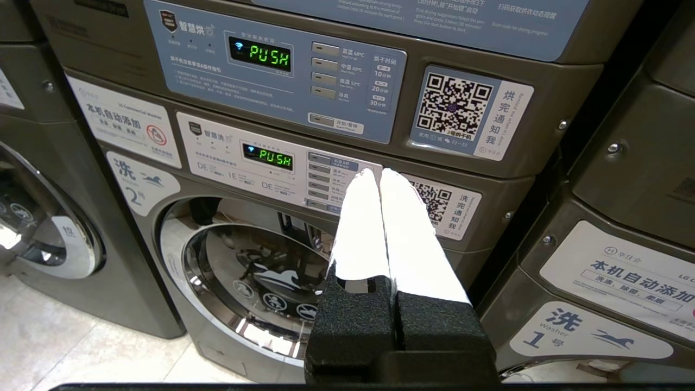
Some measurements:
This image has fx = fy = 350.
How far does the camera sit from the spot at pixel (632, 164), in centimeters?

Approximately 32.3 cm

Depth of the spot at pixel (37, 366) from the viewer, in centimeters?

Approximately 111.5 cm

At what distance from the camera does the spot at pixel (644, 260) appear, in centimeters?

Approximately 36.6 cm

